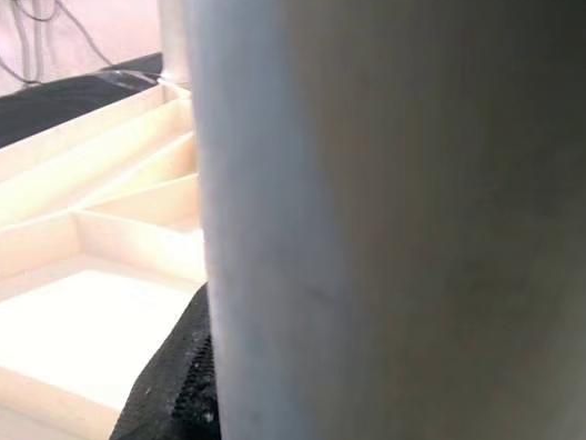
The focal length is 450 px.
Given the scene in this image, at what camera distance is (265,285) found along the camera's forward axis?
0.054 meters

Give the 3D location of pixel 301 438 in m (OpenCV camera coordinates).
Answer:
(0.001, 0.031, 0.063)

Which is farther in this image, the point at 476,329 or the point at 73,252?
the point at 73,252

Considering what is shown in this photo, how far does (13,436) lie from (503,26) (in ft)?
0.612

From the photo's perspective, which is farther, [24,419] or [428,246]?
[24,419]

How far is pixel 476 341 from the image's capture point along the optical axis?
2.10 inches

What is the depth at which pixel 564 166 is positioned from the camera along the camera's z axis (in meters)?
0.044

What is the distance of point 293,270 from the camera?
0.168 feet

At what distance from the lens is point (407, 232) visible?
0.047 m

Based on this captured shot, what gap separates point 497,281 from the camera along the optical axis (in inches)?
1.95

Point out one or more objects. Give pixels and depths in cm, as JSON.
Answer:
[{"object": "leg", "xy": [422, 225], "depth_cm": 4.7}]

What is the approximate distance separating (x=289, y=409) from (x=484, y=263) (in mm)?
33

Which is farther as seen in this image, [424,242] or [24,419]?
[24,419]

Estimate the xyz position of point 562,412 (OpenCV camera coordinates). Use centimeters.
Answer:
(3.7, 2.7, 6.1)

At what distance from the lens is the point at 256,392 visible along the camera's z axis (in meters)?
0.061

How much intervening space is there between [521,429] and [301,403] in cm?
3.0

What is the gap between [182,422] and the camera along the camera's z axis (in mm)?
62
